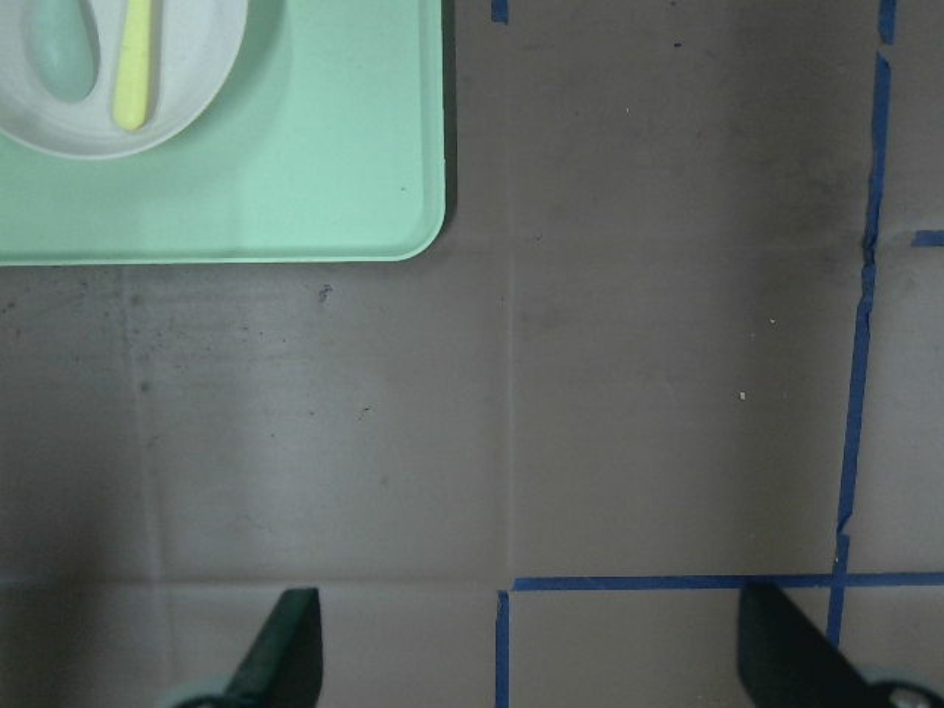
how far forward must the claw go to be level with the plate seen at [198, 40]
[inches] 11.0
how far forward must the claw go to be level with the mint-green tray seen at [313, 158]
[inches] 11.2
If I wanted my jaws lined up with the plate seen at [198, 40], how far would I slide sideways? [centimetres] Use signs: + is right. -18.3
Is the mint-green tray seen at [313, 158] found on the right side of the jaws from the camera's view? No.
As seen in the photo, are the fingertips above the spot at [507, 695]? Yes.
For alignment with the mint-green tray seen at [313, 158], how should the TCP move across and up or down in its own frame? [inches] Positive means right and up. [-4.5, 6.1]
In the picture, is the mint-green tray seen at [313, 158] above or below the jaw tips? Above.
